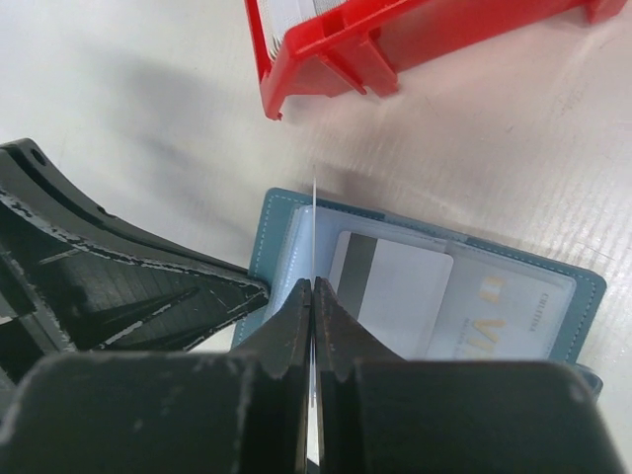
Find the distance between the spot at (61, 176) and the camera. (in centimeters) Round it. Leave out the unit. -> 16
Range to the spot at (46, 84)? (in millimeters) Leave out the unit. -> 290
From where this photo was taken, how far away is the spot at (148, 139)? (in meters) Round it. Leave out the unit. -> 0.26
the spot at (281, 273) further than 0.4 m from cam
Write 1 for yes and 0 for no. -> 0
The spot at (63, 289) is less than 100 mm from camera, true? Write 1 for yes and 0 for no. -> 0
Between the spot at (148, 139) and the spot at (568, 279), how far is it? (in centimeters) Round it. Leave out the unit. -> 25
